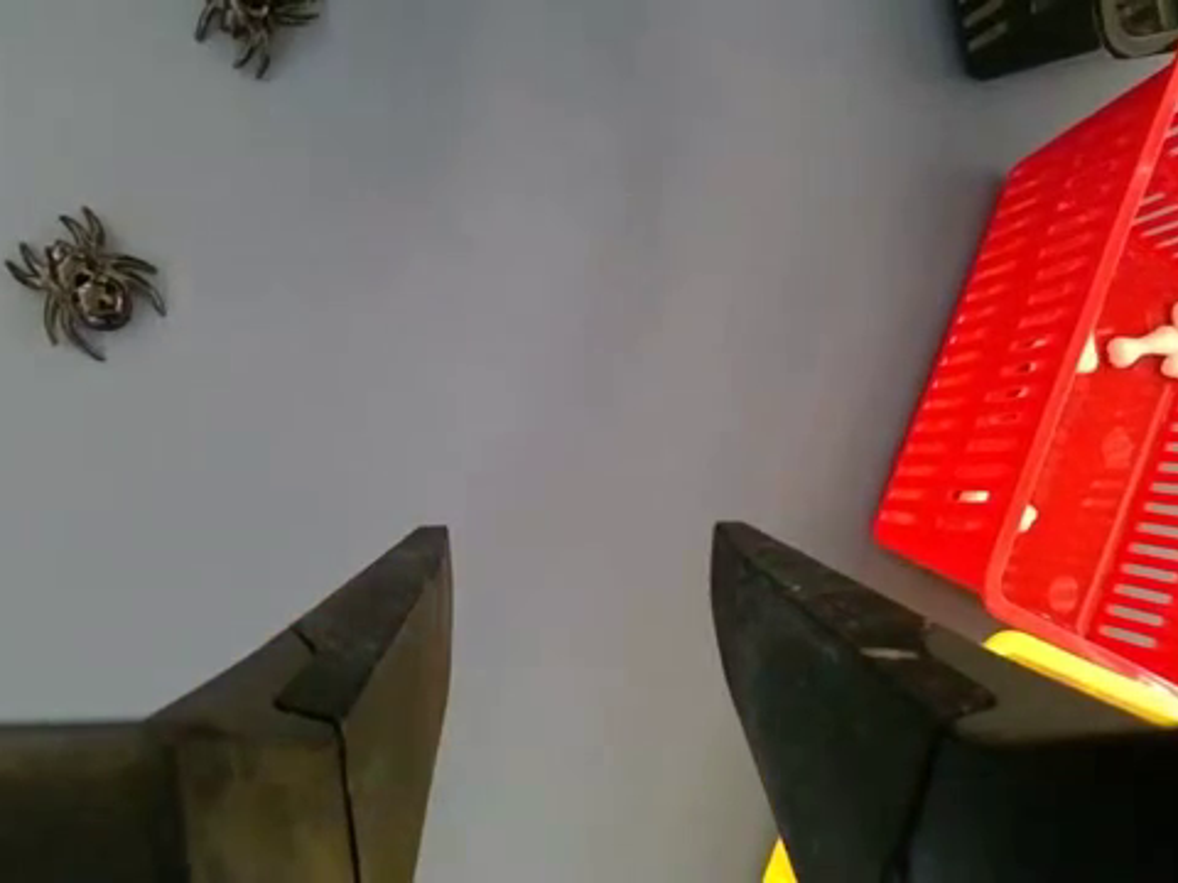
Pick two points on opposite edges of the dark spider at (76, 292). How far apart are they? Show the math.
True size ≈ 2.3 cm
Endpoints: (44, 313), (131, 257)
Size in the image = √((131 − 44)² + (313 − 257)²) = 103 px
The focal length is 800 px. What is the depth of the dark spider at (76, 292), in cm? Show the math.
Depth = focal length × true size / size in the image = 800 × 2.3 / 103 = 17.9 cm
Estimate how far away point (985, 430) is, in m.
0.200
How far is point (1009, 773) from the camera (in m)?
0.053
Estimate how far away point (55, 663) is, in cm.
18.1
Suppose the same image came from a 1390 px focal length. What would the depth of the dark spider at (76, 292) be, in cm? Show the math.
Depth = focal length × true size / size in the image = 1390 × 2.3 / 103 = 31.0 cm
